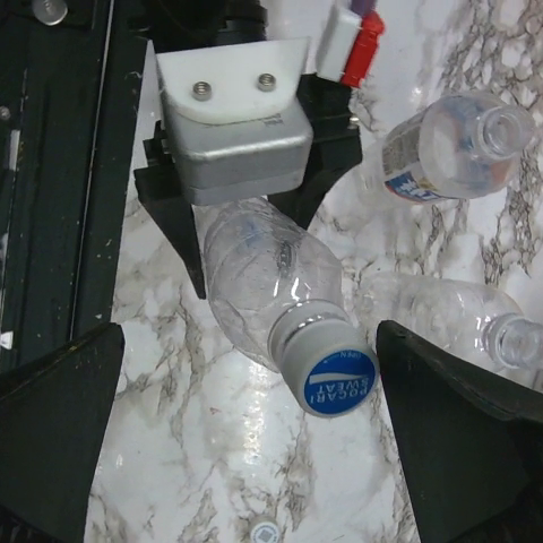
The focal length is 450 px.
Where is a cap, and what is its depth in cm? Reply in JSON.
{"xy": [324, 359], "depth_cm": 13.6}
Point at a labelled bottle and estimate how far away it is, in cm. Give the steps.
Position in the image: (459, 149)
Edges: (440, 98), (451, 198)
Span in the image = √((451 - 440)² + (198 - 98)²) = 101 px
True span ≈ 6.6 cm
Distance = focal length · true span / span in the image = 450 · 6.6 / 101 = 29.4 cm
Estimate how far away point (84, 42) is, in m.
0.40
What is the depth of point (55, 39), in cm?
39.6
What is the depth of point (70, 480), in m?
0.11
